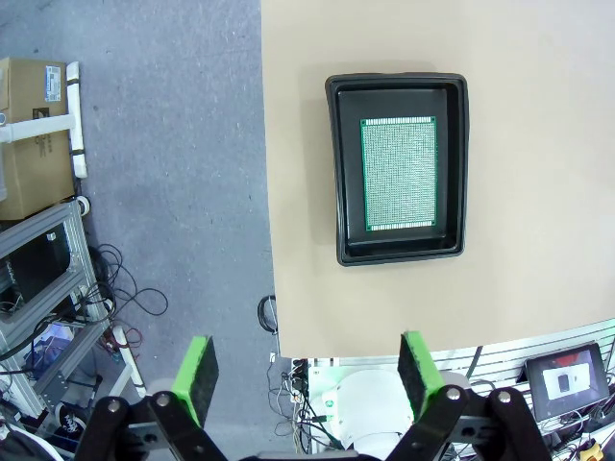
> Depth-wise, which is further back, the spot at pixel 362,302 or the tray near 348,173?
I'd go with the spot at pixel 362,302.
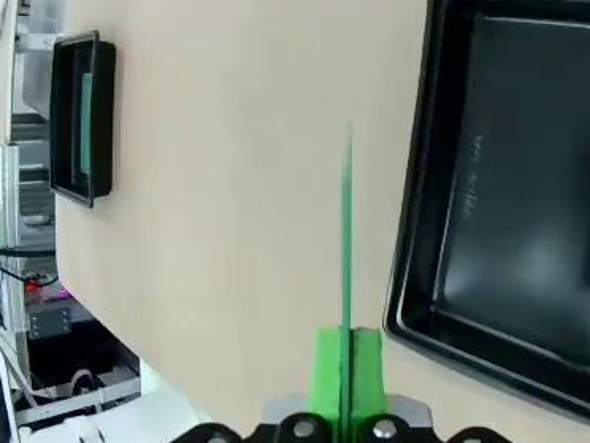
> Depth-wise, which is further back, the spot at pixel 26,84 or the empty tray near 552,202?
I'd go with the spot at pixel 26,84.
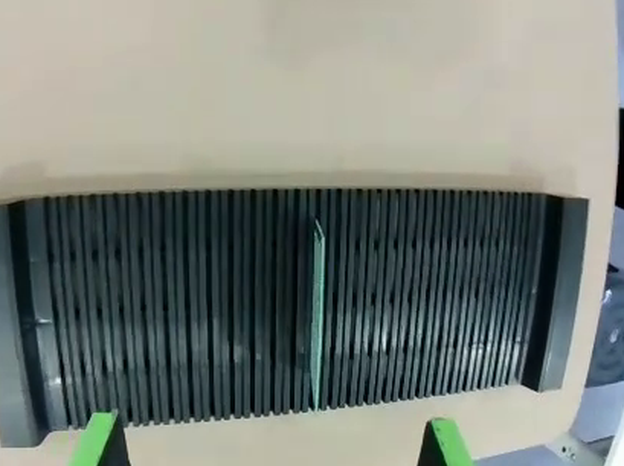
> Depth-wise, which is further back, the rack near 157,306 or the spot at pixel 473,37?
I'd go with the spot at pixel 473,37.
